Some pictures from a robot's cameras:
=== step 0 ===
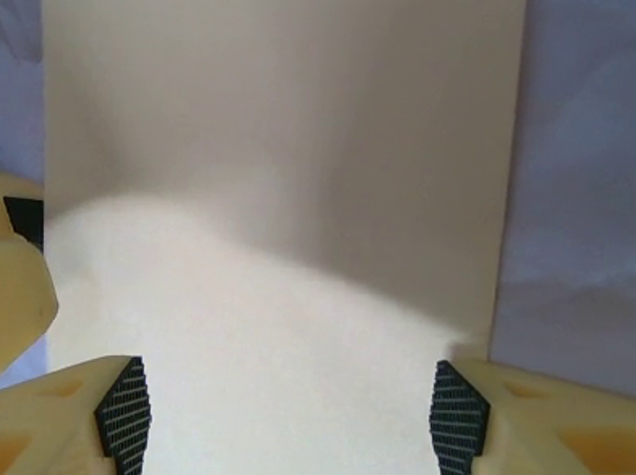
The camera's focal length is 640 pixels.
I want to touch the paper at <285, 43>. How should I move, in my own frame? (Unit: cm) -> left: 0.2, up: 4.5 and forward: 2.3
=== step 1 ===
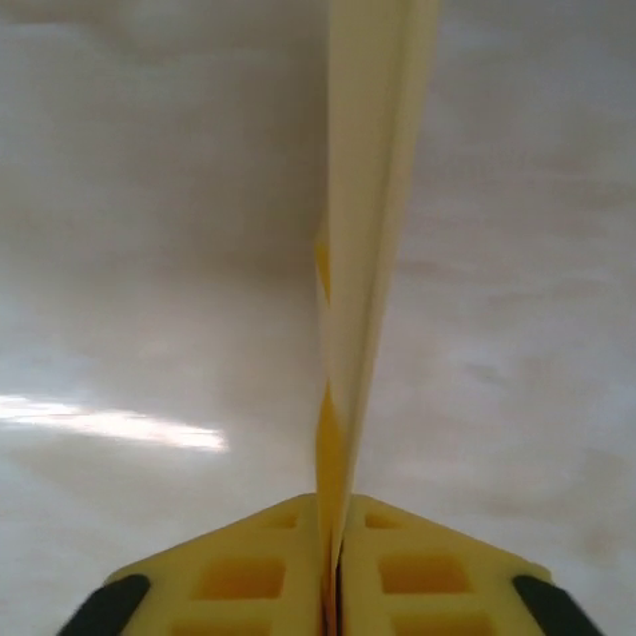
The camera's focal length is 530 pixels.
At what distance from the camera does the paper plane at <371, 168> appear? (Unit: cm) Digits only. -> 15.0
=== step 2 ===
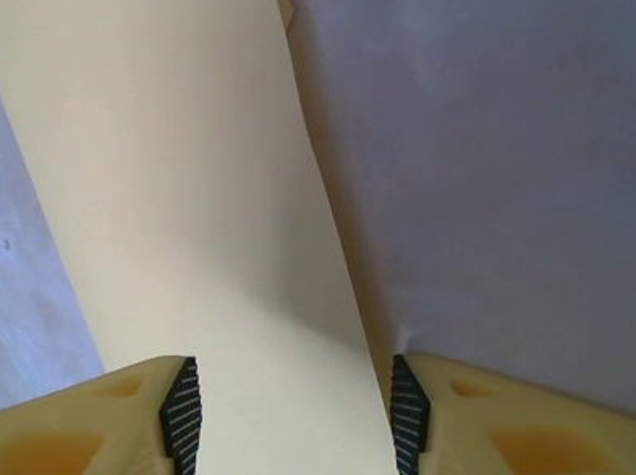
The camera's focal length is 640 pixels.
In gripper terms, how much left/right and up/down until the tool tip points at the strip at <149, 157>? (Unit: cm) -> left: 2.7 and up: 1.9
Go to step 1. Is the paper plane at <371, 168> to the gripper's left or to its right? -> right
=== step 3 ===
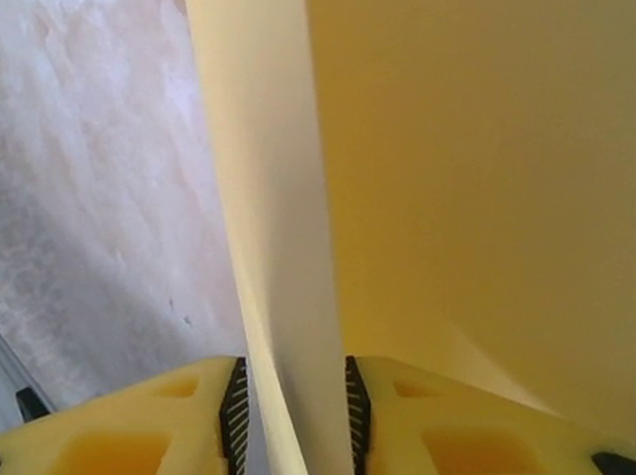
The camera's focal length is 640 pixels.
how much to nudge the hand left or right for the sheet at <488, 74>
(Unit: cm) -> right: 2.6
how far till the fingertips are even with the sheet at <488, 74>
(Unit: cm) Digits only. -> 1.4
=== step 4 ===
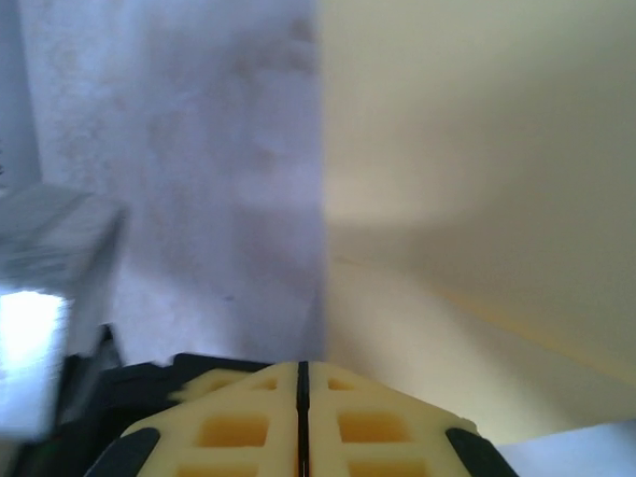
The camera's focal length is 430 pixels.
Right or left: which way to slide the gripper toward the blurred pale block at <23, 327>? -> left
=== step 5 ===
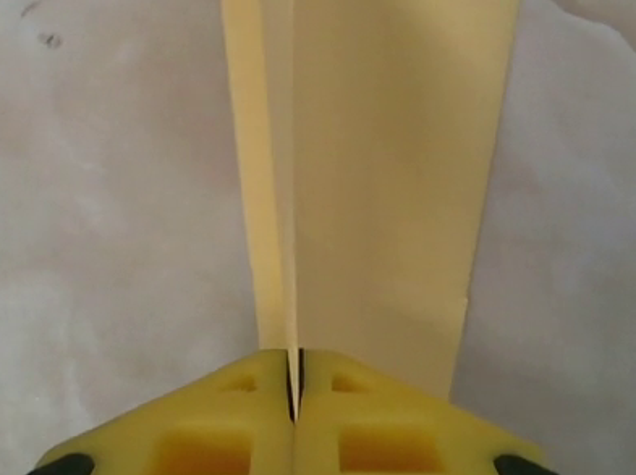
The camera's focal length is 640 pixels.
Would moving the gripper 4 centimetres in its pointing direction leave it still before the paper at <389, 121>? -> Yes.
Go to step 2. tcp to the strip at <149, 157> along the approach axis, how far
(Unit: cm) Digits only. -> 3.7
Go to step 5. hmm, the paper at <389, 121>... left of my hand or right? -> right
